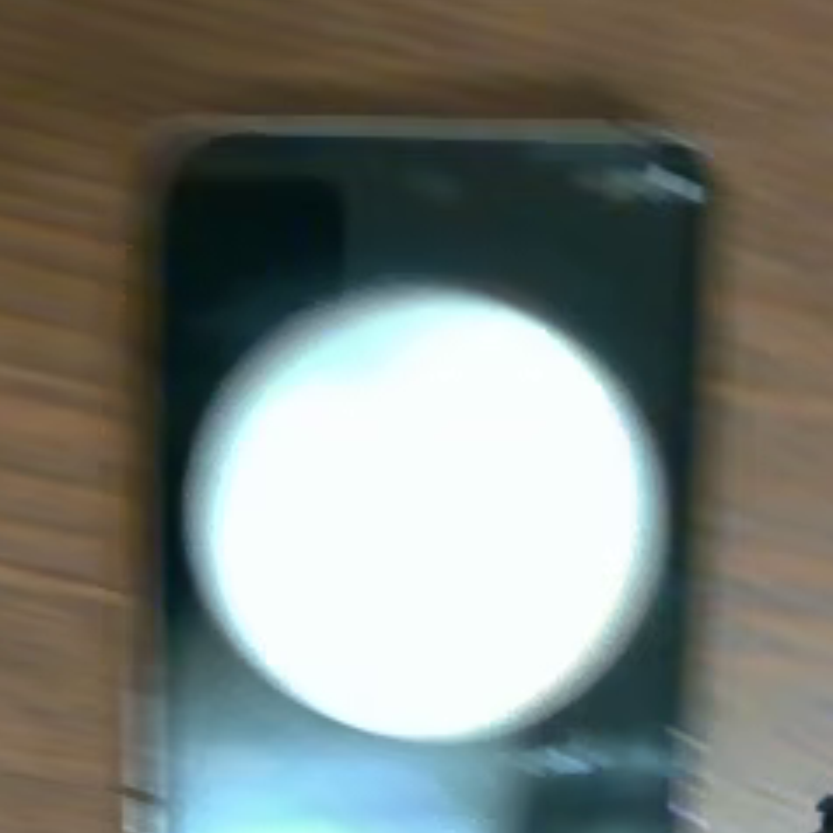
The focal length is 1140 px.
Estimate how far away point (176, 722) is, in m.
0.150
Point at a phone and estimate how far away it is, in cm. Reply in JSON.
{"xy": [428, 327], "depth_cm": 14.8}
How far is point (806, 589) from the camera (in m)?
0.160
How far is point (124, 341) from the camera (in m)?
0.149
